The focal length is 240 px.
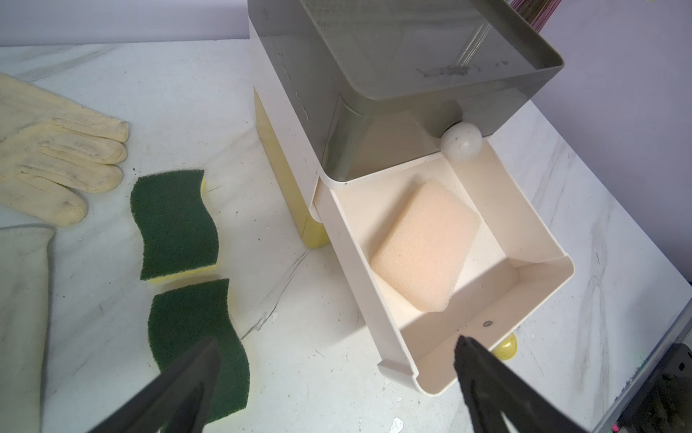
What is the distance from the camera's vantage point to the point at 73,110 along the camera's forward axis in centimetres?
30.1

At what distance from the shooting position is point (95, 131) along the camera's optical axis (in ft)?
0.961

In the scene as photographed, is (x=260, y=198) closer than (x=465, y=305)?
No

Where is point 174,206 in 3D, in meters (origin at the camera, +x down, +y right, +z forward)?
(-0.007, -0.181, 0.266)

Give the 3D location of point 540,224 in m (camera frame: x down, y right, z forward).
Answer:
(0.011, 0.202, 0.245)

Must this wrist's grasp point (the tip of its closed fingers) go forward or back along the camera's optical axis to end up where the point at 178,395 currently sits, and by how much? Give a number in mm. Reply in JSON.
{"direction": "back", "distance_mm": 24}

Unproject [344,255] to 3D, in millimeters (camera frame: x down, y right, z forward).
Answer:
(35, 4, 213)

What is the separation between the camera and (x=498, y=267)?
0.905 ft

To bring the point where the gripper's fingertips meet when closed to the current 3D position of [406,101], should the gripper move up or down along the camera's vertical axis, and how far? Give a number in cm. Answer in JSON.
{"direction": "up", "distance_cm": 10.7}

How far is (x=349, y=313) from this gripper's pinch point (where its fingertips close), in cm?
20.0

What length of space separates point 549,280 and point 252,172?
35.8 centimetres

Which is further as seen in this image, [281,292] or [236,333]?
[281,292]

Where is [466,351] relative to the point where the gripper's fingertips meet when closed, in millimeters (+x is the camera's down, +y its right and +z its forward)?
(-3, 47, -5)

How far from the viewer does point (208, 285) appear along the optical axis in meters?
0.246

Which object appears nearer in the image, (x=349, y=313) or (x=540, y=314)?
(x=349, y=313)

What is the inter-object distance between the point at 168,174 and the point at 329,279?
22.0cm

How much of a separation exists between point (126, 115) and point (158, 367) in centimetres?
29.9

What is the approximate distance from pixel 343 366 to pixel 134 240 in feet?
0.854

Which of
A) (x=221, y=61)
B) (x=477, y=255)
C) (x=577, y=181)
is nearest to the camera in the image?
(x=477, y=255)

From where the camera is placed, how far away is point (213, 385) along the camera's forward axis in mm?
91

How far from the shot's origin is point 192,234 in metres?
0.259

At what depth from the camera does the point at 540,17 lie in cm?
45.2

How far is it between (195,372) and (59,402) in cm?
24.4

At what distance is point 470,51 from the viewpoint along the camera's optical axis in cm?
18.2

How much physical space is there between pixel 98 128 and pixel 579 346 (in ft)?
2.265

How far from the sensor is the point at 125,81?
34.4 centimetres

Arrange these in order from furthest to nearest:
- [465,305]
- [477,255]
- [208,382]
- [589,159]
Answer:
[589,159]
[477,255]
[465,305]
[208,382]
